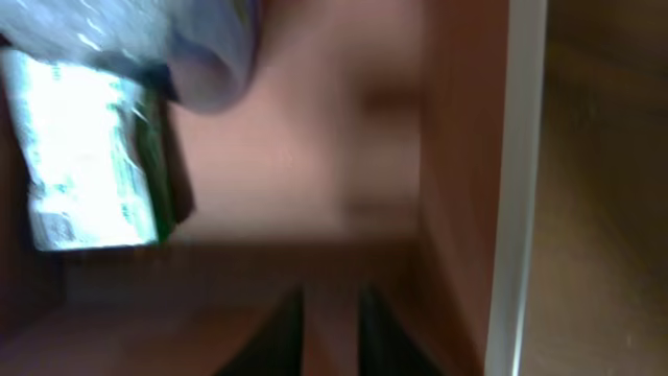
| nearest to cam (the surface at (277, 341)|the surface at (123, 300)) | the surface at (277, 341) |
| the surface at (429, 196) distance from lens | 16.7 cm |
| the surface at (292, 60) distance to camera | 16.8 cm |
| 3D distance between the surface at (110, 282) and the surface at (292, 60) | 14.7 cm |
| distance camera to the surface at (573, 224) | 18.7 cm |
